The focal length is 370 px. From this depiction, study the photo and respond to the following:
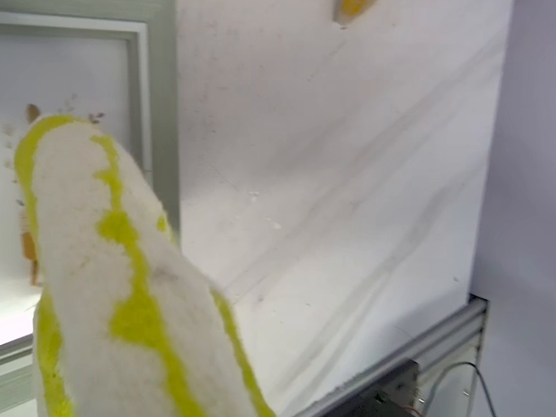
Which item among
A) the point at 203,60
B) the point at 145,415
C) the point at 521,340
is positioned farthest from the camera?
the point at 521,340

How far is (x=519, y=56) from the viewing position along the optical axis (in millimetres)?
556

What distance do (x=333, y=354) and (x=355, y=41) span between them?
0.897ft

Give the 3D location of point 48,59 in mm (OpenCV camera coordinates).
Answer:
(-112, -69, 158)

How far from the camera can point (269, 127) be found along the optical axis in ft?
0.919

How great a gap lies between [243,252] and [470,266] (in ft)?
1.391

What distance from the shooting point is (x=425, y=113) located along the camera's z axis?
0.437 meters

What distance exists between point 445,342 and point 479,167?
0.718 ft

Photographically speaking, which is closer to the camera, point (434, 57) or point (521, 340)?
point (434, 57)

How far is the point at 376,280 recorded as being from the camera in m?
0.435

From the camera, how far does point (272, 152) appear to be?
0.287 meters

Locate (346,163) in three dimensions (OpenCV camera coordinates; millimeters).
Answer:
(55, -38, 358)

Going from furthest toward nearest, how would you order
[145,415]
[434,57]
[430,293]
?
1. [430,293]
2. [434,57]
3. [145,415]

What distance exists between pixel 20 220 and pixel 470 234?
1.826 ft

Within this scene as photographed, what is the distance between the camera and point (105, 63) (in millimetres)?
180

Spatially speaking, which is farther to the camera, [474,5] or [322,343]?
[474,5]

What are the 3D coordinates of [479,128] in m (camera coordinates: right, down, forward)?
(0.232, -0.095, 0.538)

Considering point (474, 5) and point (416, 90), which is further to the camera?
point (474, 5)

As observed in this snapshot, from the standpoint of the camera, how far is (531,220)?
0.592 metres

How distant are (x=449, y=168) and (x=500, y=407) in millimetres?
385

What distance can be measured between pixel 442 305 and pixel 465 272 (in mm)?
62

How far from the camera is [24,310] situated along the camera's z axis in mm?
176

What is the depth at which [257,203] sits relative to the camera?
0.943 ft
